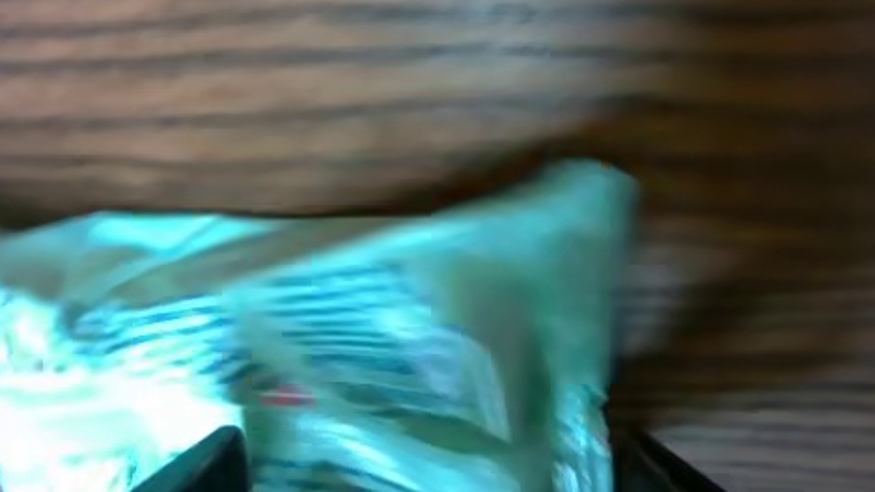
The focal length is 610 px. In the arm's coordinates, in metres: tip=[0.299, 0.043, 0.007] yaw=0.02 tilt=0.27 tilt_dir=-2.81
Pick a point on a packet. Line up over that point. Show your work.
Packet: at (383, 338)
Where the gripper would land: (427, 452)
Gap right in the picture ≈ -0.008 m
Gap up in the picture ≈ 0.019 m
Picture right, in the arm's axes = (cos(yaw), sin(yaw)) = (cos(0.02), sin(0.02)) = (1.000, 0.020)
Picture up, in the arm's axes = (-sin(yaw), cos(yaw)) = (-0.020, 1.000)
Move = gap right × picture right + gap up × picture up = -0.008 × (1.000, 0.020) + 0.019 × (-0.020, 1.000) = (-0.008, 0.019) m
Target = tip + move = (0.299, 0.043) + (-0.008, 0.019) = (0.291, 0.062) m
Length of the move = √((-0.008)² + 0.019²) = 0.021 m
Lined up before moving (within 0.02 m)? 0.021 ≥ 0.02, so no
